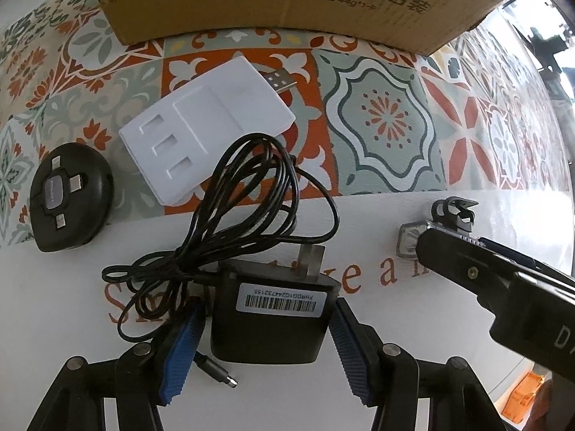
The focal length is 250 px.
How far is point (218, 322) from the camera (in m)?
0.094
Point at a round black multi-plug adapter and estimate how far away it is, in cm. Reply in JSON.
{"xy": [68, 197], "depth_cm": 8.5}
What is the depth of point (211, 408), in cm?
12.6
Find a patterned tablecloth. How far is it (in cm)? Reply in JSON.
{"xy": [382, 127], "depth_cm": 13.0}
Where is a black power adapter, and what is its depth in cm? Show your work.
Pixel: (269, 320)
Opposite edges: (213, 301), (333, 306)
Span in pixels = sqrt((333 - 213)**2 + (306 - 301)**2) = 120 px
Physical span ~ 5.0 cm
Distance = focal length * physical span / span in pixels = 250 * 5.0 / 120 = 10.4 cm
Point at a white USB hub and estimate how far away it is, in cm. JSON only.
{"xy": [205, 127], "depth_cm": 10.1}
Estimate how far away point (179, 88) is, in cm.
9.8
